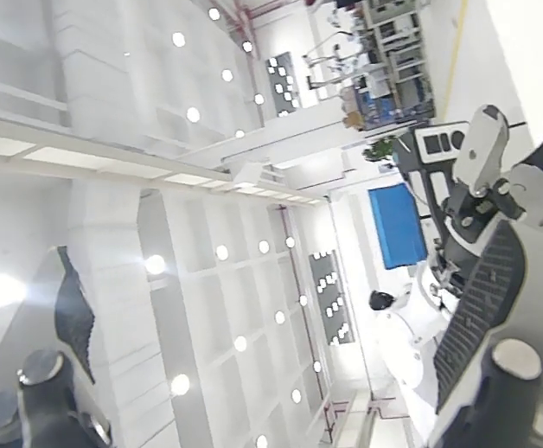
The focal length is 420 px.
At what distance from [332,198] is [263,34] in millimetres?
3598

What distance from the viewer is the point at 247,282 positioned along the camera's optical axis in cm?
695.7

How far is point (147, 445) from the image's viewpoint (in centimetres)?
419.8

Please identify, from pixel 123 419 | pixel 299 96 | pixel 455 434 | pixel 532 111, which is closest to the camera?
pixel 455 434

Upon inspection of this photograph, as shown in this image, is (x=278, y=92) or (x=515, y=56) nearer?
(x=515, y=56)

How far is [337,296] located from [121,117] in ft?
17.581

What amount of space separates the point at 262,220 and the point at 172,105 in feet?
8.655

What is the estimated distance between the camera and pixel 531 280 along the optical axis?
0.349 ft

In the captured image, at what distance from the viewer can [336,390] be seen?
8324mm

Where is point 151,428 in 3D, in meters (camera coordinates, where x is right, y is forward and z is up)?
(-1.255, 4.302, -2.150)

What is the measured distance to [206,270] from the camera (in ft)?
19.651

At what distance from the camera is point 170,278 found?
17.684 feet

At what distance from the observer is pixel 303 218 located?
8.427 m

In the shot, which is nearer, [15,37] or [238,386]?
[15,37]

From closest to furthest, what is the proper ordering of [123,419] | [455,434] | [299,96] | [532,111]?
[455,434] → [532,111] → [123,419] → [299,96]

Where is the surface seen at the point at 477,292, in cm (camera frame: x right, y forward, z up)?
(5.7, 11.8, -1.9)

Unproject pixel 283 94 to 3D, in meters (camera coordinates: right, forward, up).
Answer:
(0.229, 8.079, 2.496)

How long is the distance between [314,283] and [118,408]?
5.028 meters

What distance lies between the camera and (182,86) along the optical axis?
6611 millimetres

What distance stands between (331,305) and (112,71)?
574.3cm

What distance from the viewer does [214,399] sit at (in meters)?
5.557

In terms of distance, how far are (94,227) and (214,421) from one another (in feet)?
10.057

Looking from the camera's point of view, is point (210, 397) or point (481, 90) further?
point (210, 397)
